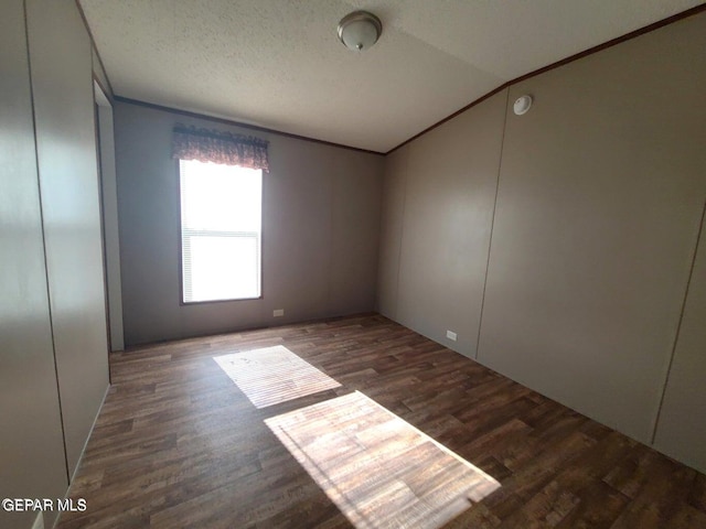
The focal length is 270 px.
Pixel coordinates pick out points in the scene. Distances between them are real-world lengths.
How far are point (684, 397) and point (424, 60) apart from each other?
306cm

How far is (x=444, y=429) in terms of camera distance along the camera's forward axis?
1.96m

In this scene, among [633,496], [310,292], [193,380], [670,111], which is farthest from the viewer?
[310,292]

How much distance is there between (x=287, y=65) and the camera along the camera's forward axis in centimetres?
231

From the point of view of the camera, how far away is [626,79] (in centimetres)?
194

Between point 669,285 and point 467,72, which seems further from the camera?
point 467,72

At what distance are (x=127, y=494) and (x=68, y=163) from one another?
5.77 ft

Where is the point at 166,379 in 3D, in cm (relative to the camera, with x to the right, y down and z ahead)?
(-165, 102, 237)

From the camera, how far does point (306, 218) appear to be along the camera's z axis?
12.6ft

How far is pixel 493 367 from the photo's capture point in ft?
9.32

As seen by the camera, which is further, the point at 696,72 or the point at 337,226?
the point at 337,226

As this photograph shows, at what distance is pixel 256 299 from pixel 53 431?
2.44 metres

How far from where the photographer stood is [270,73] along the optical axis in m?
2.39

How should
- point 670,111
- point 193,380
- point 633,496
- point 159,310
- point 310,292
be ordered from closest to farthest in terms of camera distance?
point 633,496
point 670,111
point 193,380
point 159,310
point 310,292

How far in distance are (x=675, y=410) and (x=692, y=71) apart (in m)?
2.17

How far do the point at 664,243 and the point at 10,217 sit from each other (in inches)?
134

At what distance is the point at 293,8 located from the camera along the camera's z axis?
5.90 feet

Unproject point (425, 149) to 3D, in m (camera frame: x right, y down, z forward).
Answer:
(0.97, -1.54, 3.60)

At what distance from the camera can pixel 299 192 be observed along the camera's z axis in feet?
12.3

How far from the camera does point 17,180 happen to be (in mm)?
986

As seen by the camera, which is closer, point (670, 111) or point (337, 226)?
point (670, 111)

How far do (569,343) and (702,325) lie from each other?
75 centimetres

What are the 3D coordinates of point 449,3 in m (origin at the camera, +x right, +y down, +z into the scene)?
(0.63, -1.70, 1.75)
